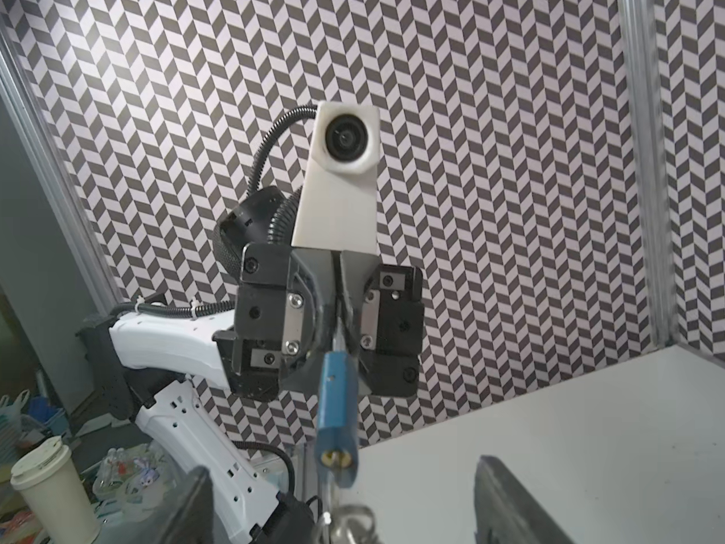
Q: Compared with the padlock near (x=335, y=410), is the spot at pixel (x=437, y=508) closer to the camera? (yes/no)
A: No
Q: Camera-to-spot at pixel (x=390, y=285) range? Measure in m. Just the number.
A: 0.218
Q: camera to the spot at pixel (x=713, y=442) distance pls
Measure in m. Just the number.
A: 0.568
Q: What depth does the camera see the spot at pixel (x=539, y=372) at? Measure in m. Just the number.
A: 0.817
Q: Between the spot at pixel (x=258, y=413) and the spot at pixel (x=416, y=510), which is at greater depth?
A: spot at pixel (x=258, y=413)
Q: i need the depth for the spot at pixel (x=421, y=152)
Measure in m. Just the number.
A: 0.681
Q: What distance separates the spot at pixel (x=416, y=510) from the padlock near (x=335, y=410)? Measure in m. Just the number.
A: 0.581
